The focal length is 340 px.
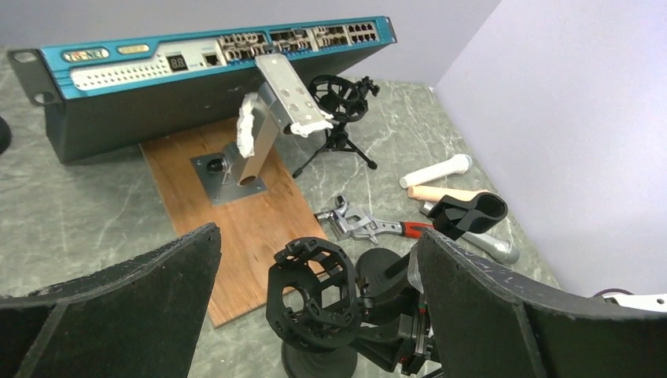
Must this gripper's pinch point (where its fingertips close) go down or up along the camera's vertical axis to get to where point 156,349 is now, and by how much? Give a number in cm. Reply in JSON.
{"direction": "down", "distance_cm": 2.7}

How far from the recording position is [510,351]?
0.07 meters

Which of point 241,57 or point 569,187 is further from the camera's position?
point 569,187

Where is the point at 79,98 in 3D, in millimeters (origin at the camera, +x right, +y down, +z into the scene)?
(-203, -74, 270)

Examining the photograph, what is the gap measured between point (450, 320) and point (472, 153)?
926 millimetres

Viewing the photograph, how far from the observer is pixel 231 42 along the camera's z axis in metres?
0.35

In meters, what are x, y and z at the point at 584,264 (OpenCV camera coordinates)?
(0.575, 0.167, 0.769)

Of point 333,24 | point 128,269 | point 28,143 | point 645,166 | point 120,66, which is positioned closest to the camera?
point 128,269

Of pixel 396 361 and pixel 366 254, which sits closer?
pixel 396 361

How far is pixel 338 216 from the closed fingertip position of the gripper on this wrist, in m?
0.47

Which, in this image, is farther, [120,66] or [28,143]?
[28,143]

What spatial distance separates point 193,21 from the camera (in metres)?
0.65

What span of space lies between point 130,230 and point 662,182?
3.057ft

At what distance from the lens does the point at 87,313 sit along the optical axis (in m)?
0.07

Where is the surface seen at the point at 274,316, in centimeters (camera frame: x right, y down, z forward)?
(-5.3, 11.4, 30.8)

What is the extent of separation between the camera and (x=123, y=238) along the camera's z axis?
47.0 cm

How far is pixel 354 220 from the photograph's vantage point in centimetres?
64.4

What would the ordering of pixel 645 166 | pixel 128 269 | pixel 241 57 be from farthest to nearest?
pixel 645 166
pixel 241 57
pixel 128 269

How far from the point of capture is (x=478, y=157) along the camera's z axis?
0.98 meters

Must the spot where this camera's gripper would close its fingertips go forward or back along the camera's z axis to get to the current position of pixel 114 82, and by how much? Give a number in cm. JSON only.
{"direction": "forward", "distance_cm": 13.9}

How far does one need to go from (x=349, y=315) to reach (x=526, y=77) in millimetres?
806

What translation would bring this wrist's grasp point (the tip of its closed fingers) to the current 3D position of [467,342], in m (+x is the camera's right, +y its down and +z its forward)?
(0.044, 0.025, -0.055)

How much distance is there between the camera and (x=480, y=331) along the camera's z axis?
86 millimetres

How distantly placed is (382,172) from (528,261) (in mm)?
401

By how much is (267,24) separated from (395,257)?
538 millimetres

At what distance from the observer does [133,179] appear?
52.4 centimetres

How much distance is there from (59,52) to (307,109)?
0.701ft
